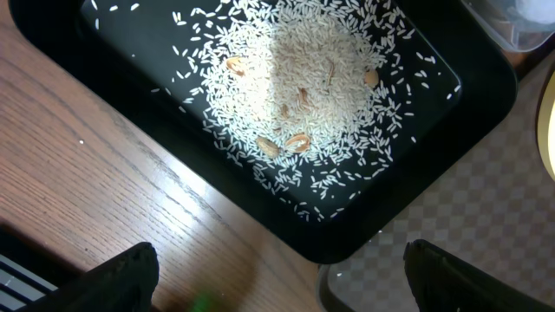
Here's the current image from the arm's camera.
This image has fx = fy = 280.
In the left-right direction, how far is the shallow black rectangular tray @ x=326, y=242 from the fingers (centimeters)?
Compared with the fingertips, the shallow black rectangular tray @ x=326, y=242 sits off to the side by 3.9 cm right.

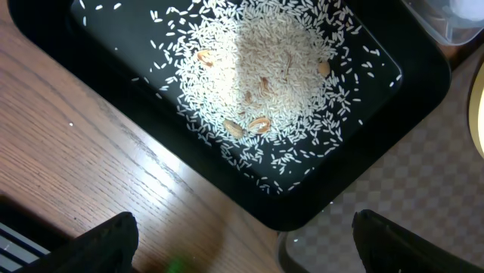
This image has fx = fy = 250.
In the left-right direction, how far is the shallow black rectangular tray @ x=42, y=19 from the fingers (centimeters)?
Compared with the fingertips, the shallow black rectangular tray @ x=42, y=19 sits off to the side by 14.8 cm left.

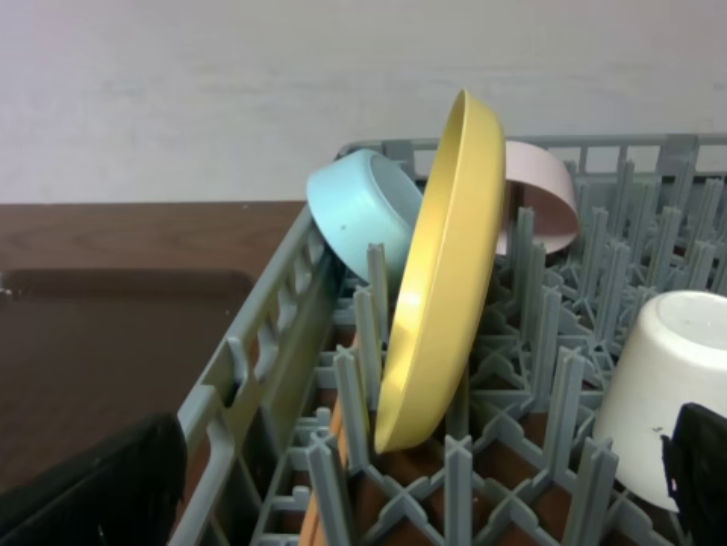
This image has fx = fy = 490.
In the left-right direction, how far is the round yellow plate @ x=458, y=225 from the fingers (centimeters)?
Compared with the fingertips, the round yellow plate @ x=458, y=225 sits off to the side by 1.4 cm right.

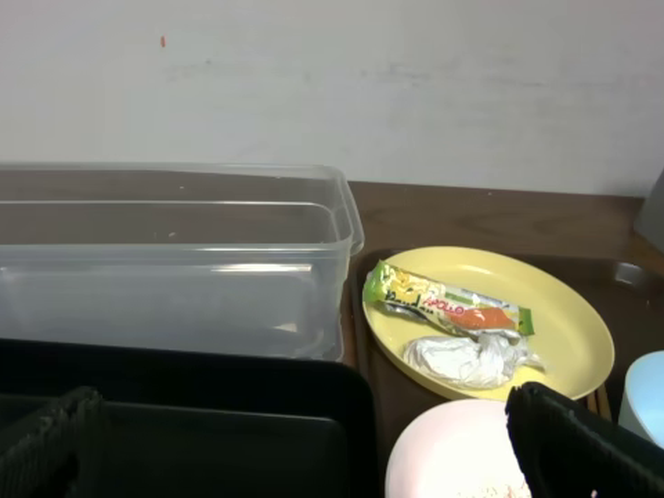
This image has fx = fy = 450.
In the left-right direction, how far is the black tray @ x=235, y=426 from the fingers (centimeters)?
Compared with the fingertips, the black tray @ x=235, y=426 sits off to the side by 4.2 cm left.

